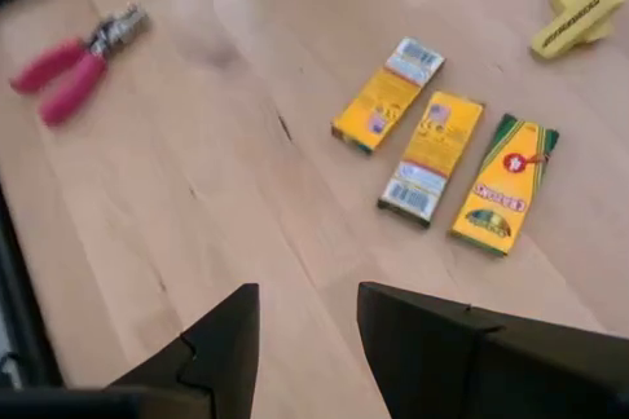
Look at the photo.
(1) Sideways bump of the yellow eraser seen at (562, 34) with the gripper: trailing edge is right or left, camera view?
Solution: left
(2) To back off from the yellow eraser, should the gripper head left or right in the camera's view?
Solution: left
